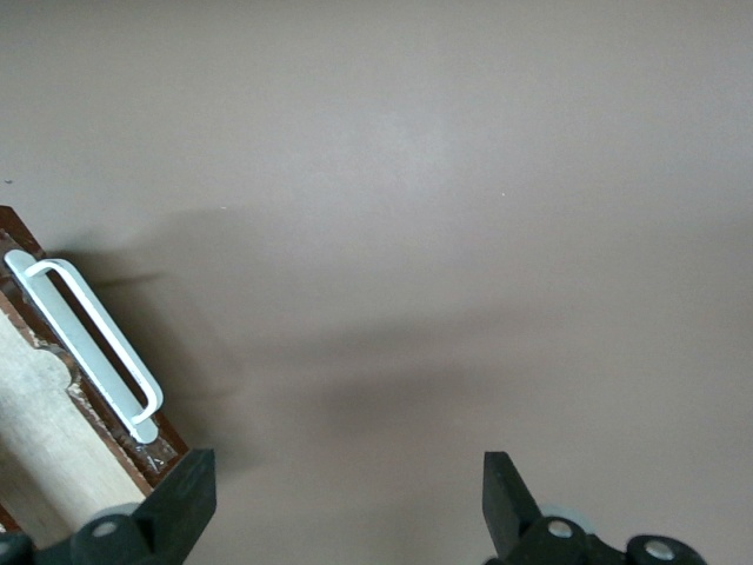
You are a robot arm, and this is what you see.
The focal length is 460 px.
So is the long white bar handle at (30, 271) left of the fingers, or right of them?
left
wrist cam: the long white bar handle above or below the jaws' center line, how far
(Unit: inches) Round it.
1 in up
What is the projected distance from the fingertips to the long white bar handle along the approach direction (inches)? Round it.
9 in
